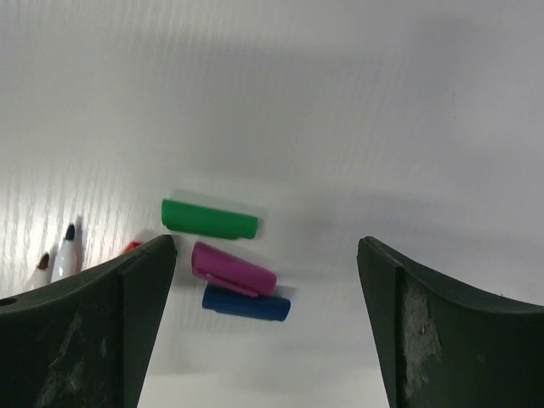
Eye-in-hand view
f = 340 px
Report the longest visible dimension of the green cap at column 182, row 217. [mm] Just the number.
42
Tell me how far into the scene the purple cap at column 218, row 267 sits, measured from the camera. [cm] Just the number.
15.1
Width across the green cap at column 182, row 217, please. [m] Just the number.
0.013
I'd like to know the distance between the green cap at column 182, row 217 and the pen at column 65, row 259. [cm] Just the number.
5.3
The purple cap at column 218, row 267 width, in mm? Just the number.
14
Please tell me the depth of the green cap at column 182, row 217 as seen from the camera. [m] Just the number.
0.141
